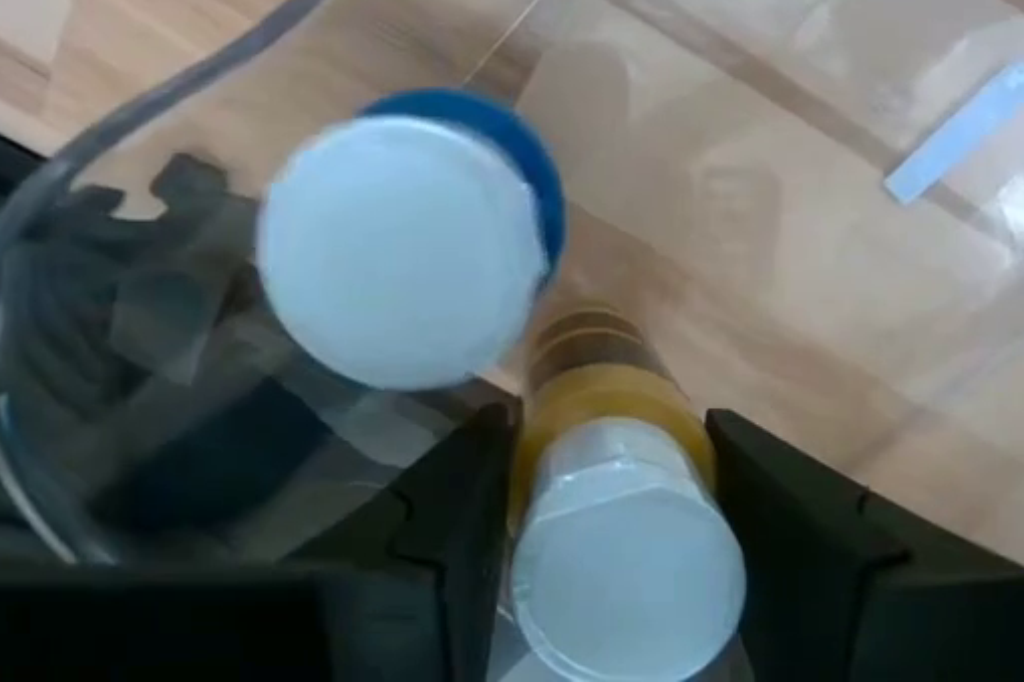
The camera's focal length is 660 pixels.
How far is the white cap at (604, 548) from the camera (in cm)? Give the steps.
Actual size ≈ 2.5 cm
Opposite edges: (518, 547), (739, 551)
Size in the image = √((739 - 518)² + (551 - 547)²) = 221 px
Distance from the camera = focal length · actual size / size in the image = 660 · 2.5 / 221 = 7.5 cm
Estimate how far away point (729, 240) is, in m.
0.16
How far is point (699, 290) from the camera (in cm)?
16.8
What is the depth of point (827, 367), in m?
0.17
